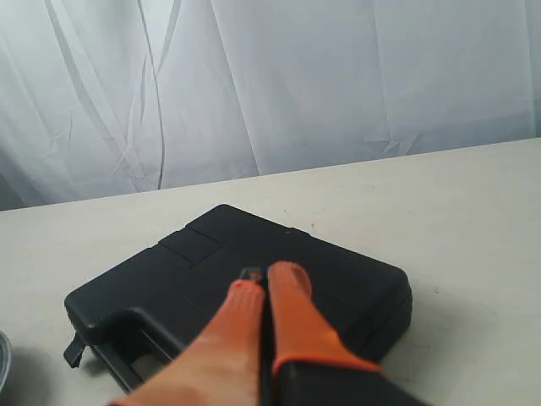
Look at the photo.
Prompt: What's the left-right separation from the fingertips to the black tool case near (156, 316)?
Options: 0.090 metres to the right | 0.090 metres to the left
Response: 0.090 metres to the left

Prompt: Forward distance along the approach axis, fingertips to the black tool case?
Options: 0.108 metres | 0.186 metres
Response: 0.186 metres

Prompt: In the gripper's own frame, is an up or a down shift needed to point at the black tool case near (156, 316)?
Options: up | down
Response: down

